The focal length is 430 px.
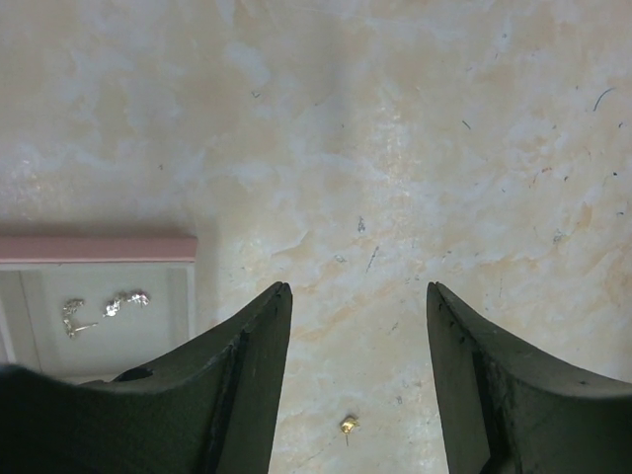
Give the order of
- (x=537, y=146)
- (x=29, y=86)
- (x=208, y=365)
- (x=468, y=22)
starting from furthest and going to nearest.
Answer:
1. (x=537, y=146)
2. (x=468, y=22)
3. (x=29, y=86)
4. (x=208, y=365)

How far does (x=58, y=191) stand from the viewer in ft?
0.753

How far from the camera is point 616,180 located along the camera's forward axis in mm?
295

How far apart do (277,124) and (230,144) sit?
0.028 meters

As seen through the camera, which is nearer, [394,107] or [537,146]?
[394,107]

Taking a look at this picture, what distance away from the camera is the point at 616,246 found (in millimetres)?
315

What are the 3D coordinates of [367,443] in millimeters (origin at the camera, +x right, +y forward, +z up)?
(40, 326, -160)

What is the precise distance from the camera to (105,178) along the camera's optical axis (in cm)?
23.2

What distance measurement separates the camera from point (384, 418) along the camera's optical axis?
0.322 meters

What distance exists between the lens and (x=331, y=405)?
30.7 cm

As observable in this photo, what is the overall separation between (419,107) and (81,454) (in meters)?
0.244

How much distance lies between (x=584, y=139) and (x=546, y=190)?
0.141 feet

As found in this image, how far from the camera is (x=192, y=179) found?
0.787 feet

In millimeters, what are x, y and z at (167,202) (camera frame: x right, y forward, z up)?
(-80, 241, 19)

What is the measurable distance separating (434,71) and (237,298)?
18.1 cm

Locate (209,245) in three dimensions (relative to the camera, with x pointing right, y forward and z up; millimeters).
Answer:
(-61, 253, -5)

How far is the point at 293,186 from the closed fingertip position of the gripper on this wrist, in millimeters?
117

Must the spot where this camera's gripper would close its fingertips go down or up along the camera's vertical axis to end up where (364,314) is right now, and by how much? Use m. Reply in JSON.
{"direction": "down", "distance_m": 0.033}

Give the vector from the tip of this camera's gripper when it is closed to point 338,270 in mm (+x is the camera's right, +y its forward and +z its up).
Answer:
(0, 126, -2)

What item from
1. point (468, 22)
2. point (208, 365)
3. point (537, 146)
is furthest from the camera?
point (537, 146)

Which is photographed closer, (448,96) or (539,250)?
(448,96)

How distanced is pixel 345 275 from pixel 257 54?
0.139 metres

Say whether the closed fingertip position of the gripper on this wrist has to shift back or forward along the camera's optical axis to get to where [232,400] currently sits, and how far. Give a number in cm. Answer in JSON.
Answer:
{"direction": "back", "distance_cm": 6.7}

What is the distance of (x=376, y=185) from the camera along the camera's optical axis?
26.1cm

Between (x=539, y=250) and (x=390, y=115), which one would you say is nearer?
(x=390, y=115)

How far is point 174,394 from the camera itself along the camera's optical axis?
58 millimetres

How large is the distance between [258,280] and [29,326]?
12.4 cm
